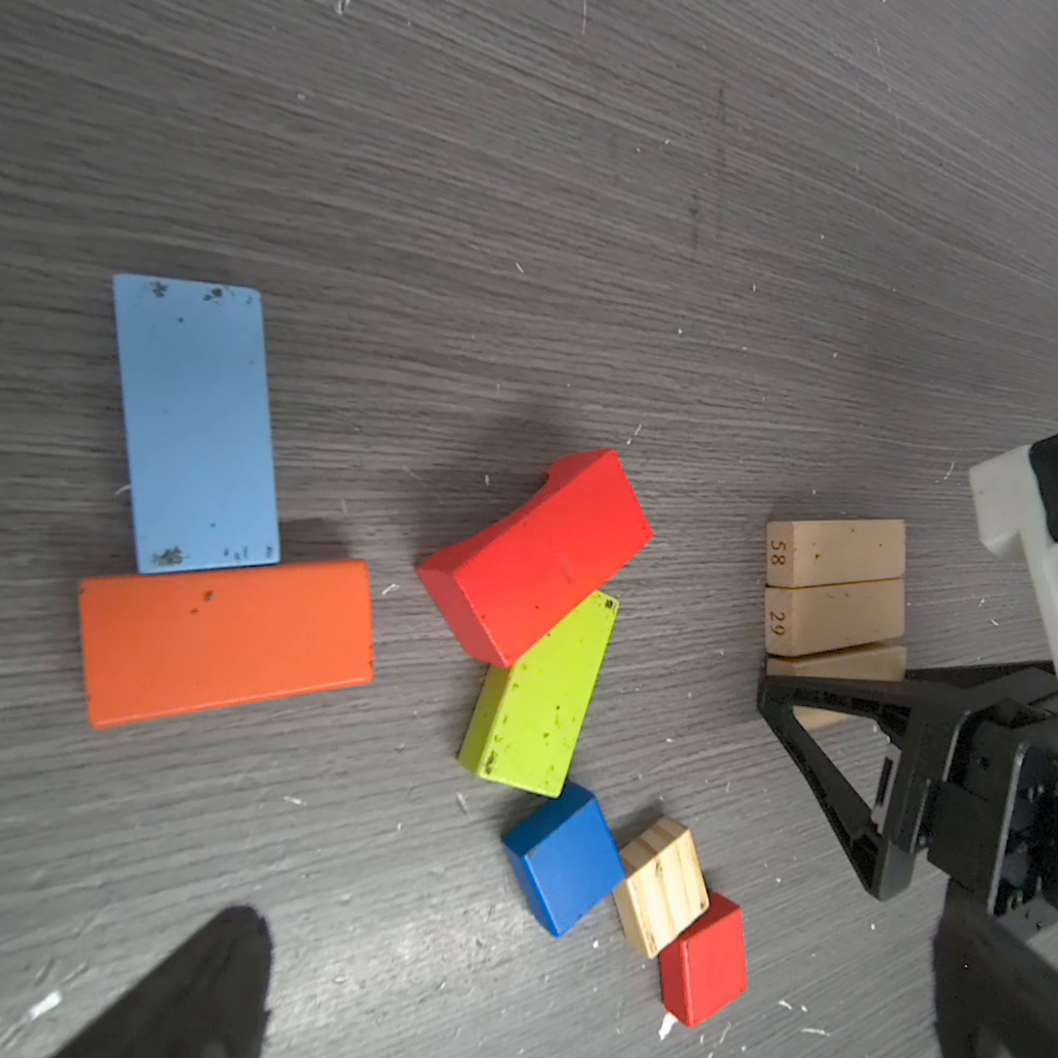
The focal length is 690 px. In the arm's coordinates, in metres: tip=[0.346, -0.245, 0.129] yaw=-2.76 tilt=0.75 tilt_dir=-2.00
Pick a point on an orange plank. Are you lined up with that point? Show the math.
Orange plank: pixel (223, 640)
Going straight down, the gripper lands at: (351, 763)
Gap right in the image ≈ -0.033 m
Gap up in the image ≈ 0.035 m
Image right, in the arm's axes = (cos(yaw), sin(yaw)) = (cos(-2.76), sin(-2.76)) = (-0.928, -0.372)
Image up, in the arm's axes = (-sin(yaw), cos(yaw)) = (0.372, -0.928)
Move = gap right × image right + gap up × image up = -0.033 × (-0.928, -0.372) + 0.035 × (0.372, -0.928) = (0.044, -0.020) m
New position = tip + move = (0.346, -0.245) + (0.044, -0.020) = (0.390, -0.265) m
Length of the move = √(0.044² + (-0.020)²) = 0.048 m
Lined up (within 0.02 m)? 0.048 ≥ 0.02, so no
